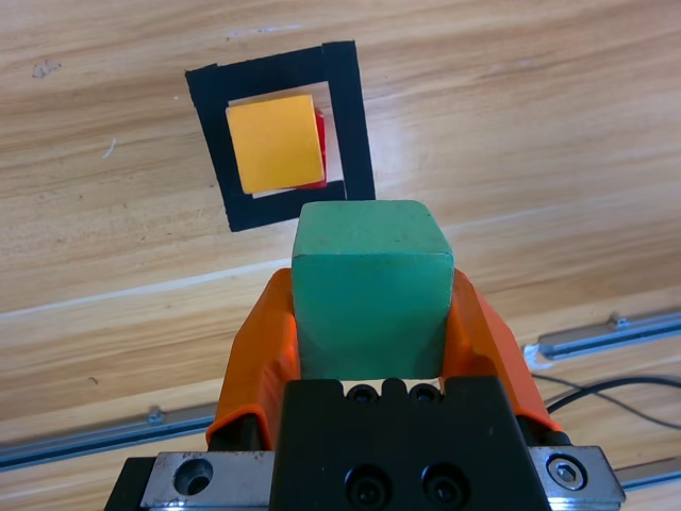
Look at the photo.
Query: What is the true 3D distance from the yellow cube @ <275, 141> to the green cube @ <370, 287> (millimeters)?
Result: 106
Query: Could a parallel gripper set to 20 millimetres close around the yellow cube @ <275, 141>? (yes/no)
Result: no
